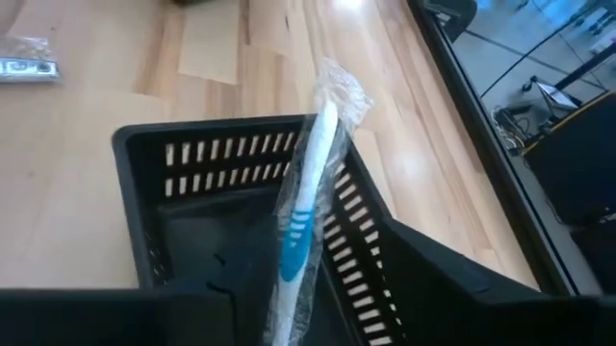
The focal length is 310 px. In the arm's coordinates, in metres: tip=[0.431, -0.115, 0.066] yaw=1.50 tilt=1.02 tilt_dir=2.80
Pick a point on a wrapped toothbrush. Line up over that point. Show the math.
Wrapped toothbrush: at (288, 259)
Spot straight below the gripper: (294, 261)
Offset right in the image ≈ -0.002 m
Offset up in the image ≈ 0.002 m
Image right, in the arm's axes = (cos(yaw), sin(yaw)) = (cos(1.50), sin(1.50)) = (0.071, 0.997)
Image up, in the arm's axes = (-sin(yaw), cos(yaw)) = (-0.997, 0.071)
Move = offset right * image right + offset up * image up = -0.002 * (0.071, 0.997) + 0.002 * (-0.997, 0.071) = (-0.002, -0.002) m
New position = tip + move = (0.431, -0.115) + (-0.002, -0.002) = (0.429, -0.117) m
Distance to move = sqrt((-0.002)^2 + (-0.002)^2) = 0.003 m
Lined up before moving (within 0.02 m)? 0.003 < 0.02, so yes
